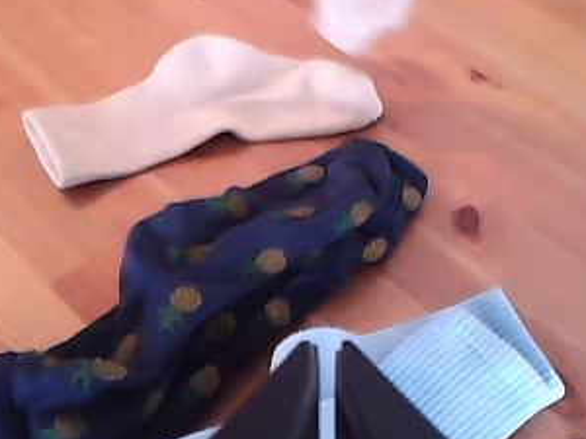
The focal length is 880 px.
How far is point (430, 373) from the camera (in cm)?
43.0
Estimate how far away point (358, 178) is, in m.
0.48
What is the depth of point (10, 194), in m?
0.52
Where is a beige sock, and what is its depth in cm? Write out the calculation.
Position in the image: (209, 86)
Opposite edges: (28, 133), (350, 68)
Apparent size = √((350 − 28)² + (133 − 68)²) = 328 px
Actual size ≈ 20.6 cm
Depth = focal length × actual size / apparent size = 880 × 20.6 / 328 = 55.3 cm
